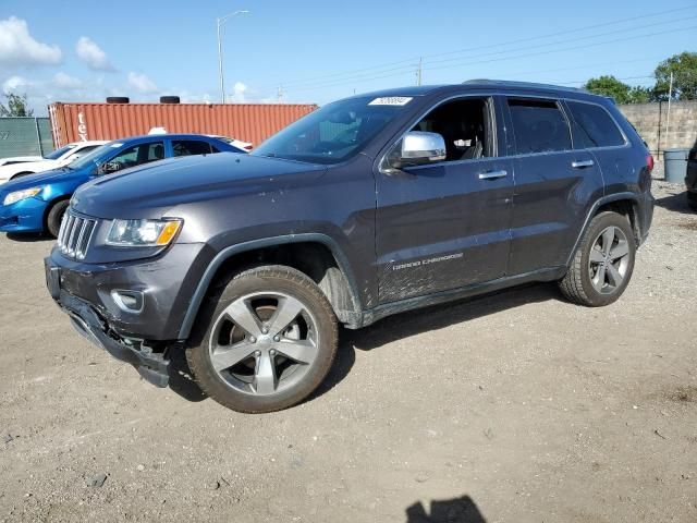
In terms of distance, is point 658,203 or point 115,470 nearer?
point 115,470

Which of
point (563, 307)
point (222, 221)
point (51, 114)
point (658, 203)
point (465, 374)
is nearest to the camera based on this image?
point (222, 221)

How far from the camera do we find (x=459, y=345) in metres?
4.27

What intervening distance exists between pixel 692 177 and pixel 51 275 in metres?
9.74

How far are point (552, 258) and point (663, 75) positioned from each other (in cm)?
7266

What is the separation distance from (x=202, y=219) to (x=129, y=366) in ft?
5.25

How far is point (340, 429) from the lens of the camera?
318 cm

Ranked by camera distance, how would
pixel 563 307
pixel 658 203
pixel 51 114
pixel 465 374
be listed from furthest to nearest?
pixel 51 114
pixel 658 203
pixel 563 307
pixel 465 374

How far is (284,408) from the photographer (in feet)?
11.0

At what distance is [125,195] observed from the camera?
308cm

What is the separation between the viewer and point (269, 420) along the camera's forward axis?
3283mm

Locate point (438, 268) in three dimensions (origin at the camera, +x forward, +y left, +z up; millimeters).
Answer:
(3770, -580, -46)

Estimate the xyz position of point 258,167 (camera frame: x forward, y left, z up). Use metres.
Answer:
(3.46, 0.53, 0.56)

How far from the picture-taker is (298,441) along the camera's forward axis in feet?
10.1

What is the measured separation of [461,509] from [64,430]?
2.16m

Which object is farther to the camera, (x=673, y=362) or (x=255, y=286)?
(x=673, y=362)

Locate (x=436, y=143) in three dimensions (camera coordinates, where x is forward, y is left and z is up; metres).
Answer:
(3.46, -0.52, 0.70)

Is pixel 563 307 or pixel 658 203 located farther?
pixel 658 203

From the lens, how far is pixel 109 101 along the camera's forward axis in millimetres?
18453

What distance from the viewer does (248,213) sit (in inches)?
119

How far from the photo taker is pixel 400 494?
2.63 meters

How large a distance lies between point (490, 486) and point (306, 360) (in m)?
1.19

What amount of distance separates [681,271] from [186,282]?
17.8 feet
